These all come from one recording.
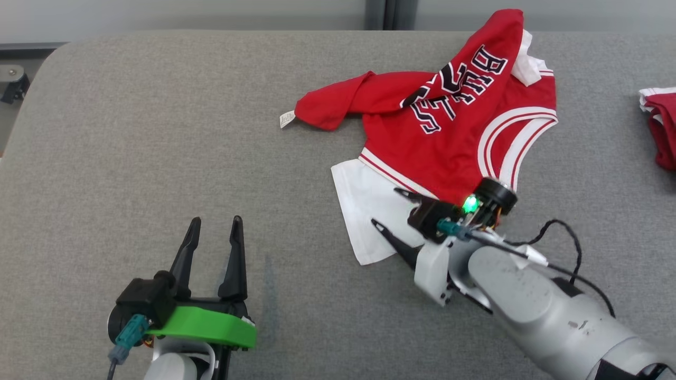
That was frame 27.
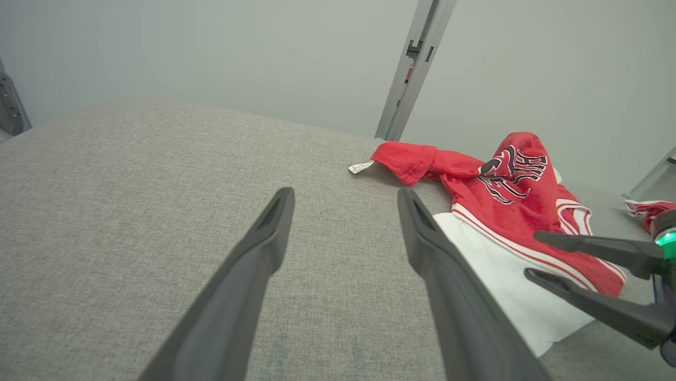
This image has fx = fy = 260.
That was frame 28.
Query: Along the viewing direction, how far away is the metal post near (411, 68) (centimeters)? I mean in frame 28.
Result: Roughly 65.1 cm from the viewpoint.
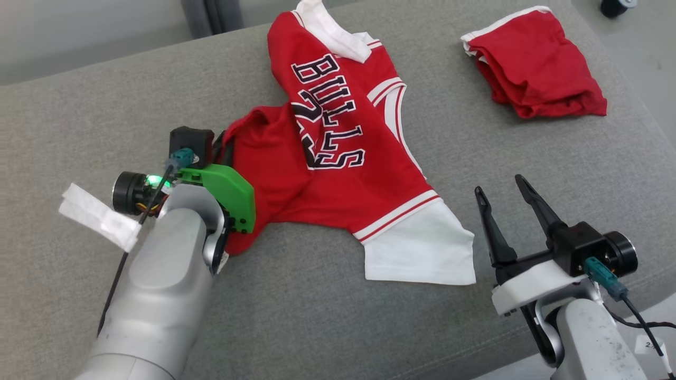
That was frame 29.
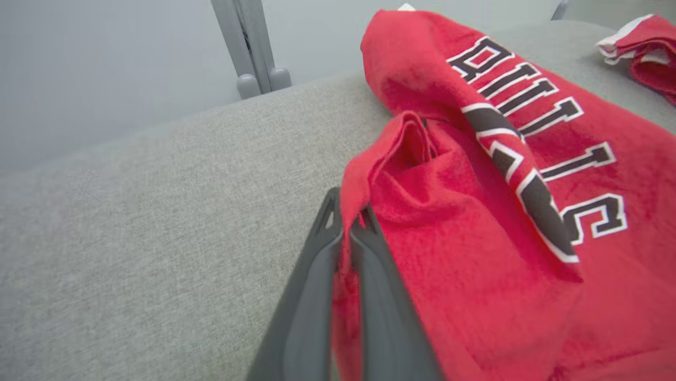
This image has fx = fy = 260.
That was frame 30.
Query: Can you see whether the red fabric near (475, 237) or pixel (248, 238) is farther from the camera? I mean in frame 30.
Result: Pixel (248, 238) is further.
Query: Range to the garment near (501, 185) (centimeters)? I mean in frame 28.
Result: Somewhere near 32.7 cm.
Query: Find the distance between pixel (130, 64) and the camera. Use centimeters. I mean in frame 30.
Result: Estimated at 39.8 cm.
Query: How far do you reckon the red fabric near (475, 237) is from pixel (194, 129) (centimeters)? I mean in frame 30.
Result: Just about 22.9 cm.
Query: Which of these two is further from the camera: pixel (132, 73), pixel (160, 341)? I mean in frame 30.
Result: Probably pixel (132, 73).
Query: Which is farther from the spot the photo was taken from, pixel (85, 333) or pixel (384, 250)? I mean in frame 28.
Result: My answer is pixel (384, 250).
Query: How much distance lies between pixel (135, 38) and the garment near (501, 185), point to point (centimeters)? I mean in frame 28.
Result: I'd say 79.6 cm.
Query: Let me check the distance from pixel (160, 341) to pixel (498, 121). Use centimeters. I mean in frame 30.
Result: I'd say 19.8 cm.
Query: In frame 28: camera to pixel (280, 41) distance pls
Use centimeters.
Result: Depth: 59.4 cm.
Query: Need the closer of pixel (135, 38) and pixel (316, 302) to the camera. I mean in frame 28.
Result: Pixel (316, 302) is nearer the lens.
